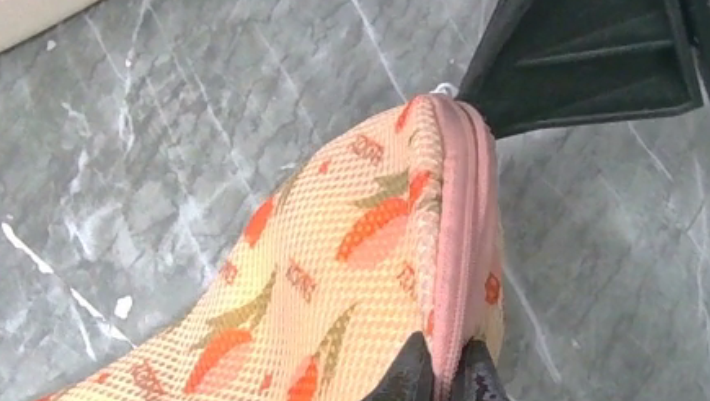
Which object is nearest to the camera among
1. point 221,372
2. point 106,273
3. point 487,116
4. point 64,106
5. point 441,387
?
point 441,387

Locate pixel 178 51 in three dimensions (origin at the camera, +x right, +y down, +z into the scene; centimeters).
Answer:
(-7.3, -6.3, 32.6)

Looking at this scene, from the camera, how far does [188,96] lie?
0.319m

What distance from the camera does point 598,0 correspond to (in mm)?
194

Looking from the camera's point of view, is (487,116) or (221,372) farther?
(221,372)

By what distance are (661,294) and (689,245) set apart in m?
0.023

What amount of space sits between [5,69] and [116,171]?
0.070 meters

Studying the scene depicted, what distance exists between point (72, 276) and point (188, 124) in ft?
0.252

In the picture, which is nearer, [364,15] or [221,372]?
[221,372]

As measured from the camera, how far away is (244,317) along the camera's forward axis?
25.8cm

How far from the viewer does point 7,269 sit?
1.018 ft

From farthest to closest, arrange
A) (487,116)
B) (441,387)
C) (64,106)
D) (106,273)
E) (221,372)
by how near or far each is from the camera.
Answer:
1. (64,106)
2. (106,273)
3. (221,372)
4. (487,116)
5. (441,387)

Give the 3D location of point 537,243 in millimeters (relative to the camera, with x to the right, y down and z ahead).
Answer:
(73, 17, 273)

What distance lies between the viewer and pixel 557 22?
0.200 meters

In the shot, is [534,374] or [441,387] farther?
[534,374]

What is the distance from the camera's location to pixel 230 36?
32.3 cm

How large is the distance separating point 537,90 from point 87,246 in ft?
0.637

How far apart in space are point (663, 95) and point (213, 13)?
0.668 feet

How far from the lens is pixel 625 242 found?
26.7 centimetres

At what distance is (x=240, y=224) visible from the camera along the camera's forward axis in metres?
0.298

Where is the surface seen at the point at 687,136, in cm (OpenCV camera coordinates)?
(13.6, -2.7, 27.4)

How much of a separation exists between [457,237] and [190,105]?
0.692 feet

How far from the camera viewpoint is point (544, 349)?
26.1 cm
